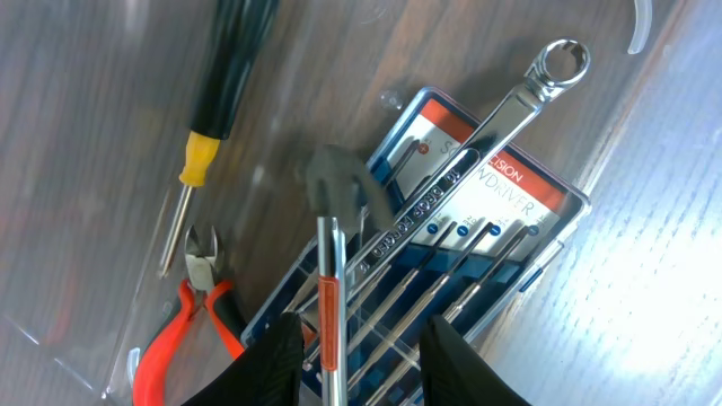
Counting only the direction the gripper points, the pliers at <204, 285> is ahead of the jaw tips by 2.4 in.
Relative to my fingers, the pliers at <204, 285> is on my left.
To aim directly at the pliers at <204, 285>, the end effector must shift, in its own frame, down.
